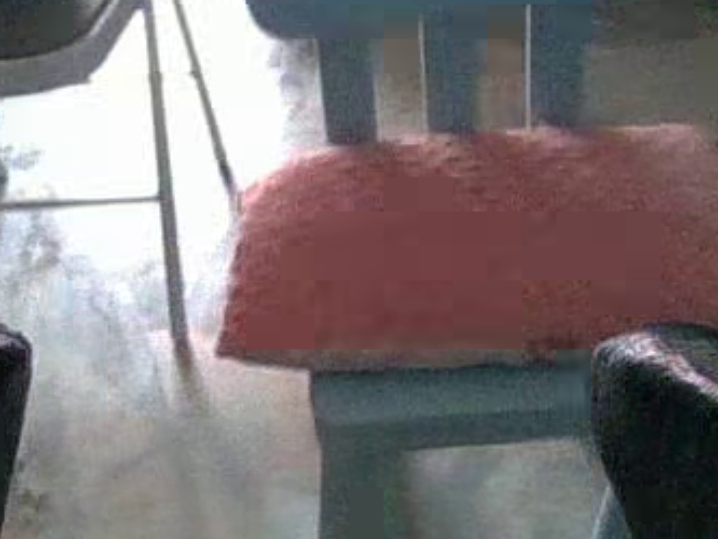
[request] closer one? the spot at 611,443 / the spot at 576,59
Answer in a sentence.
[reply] The nearer one is the spot at 611,443.
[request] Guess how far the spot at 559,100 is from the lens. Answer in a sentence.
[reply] It's about 765 millimeters away.
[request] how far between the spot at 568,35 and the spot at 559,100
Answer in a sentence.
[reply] I get 52 millimeters.
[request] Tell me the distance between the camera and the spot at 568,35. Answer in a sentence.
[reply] The camera is 745 millimeters from the spot at 568,35.
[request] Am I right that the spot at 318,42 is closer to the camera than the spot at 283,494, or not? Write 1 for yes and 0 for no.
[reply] 1
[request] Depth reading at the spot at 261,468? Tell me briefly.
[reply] Depth: 929 millimeters.
